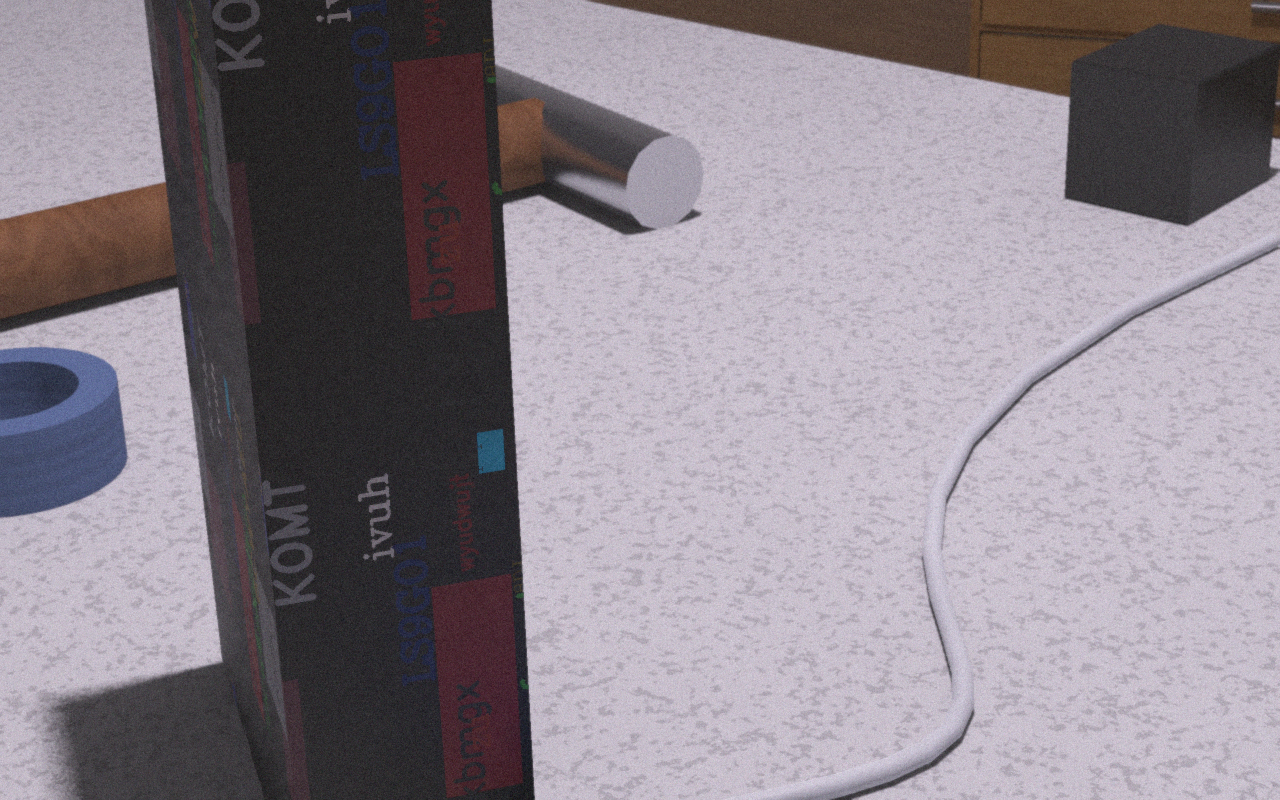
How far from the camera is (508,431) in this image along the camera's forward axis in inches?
12.70

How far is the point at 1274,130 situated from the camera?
86.22 inches

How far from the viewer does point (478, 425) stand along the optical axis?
32.1 cm

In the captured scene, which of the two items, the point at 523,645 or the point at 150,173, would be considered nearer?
the point at 523,645

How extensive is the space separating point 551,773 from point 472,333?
0.350ft

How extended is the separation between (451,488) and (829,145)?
1.307 ft

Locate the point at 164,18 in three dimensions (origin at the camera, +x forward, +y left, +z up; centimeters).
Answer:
(34.7, 7.3, 5.8)

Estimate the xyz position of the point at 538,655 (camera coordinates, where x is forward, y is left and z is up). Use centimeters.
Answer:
(42.8, 1.9, -4.8)

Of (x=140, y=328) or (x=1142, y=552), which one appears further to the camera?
(x=140, y=328)

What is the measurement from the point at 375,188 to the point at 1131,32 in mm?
1990

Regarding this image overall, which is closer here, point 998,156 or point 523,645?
point 523,645

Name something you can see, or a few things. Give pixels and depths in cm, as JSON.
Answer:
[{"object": "block", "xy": [1171, 122], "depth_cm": 62.0}]

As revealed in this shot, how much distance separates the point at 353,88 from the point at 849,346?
0.912ft

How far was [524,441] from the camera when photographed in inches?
20.21

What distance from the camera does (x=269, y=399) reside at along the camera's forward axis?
309 mm

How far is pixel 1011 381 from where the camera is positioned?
1.731ft

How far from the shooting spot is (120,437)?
1.652ft

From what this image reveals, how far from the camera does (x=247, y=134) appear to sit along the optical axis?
0.294 meters
